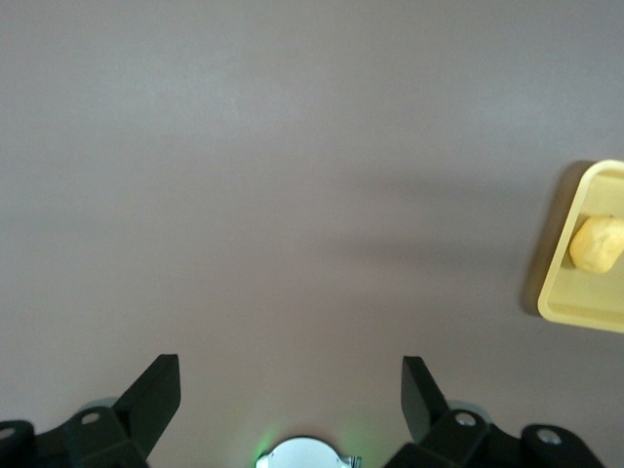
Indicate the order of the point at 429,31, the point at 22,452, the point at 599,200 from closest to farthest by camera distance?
the point at 22,452, the point at 429,31, the point at 599,200

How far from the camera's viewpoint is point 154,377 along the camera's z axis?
129mm

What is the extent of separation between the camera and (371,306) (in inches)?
24.88

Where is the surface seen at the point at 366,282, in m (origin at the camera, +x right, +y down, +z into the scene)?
(0.084, 0.072, 0.622)

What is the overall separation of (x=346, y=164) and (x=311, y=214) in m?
0.096

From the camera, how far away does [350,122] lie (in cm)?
56.3

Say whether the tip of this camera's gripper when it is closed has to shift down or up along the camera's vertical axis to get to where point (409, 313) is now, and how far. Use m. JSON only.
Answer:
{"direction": "down", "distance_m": 0.064}

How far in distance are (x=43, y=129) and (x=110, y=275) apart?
0.835 feet

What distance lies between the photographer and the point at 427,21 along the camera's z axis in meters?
0.523

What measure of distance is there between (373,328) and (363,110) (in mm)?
353

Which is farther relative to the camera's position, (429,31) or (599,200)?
(599,200)

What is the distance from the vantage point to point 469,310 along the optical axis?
24.60 inches

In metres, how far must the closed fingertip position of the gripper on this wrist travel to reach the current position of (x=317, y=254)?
0.453

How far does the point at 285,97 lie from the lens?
0.558 metres

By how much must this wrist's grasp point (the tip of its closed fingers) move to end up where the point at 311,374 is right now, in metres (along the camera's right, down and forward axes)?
(0.004, 0.181, 0.507)

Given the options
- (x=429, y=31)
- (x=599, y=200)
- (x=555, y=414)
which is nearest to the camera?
(x=429, y=31)

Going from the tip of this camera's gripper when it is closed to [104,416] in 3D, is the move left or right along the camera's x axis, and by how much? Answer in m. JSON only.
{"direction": "left", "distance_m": 0.049}

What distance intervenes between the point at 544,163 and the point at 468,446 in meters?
0.583

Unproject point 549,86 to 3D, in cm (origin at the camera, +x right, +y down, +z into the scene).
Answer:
(33.5, -21.7, 53.5)

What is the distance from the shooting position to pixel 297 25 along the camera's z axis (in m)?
0.532

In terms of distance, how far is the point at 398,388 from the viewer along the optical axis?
66.8 centimetres

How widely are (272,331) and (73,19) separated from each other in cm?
56.6

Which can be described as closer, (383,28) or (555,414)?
(383,28)

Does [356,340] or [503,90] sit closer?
[503,90]

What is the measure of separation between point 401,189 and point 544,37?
28.3 centimetres

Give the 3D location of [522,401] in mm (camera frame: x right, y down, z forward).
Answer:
(365, 288, 660)

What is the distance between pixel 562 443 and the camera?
0.093 meters
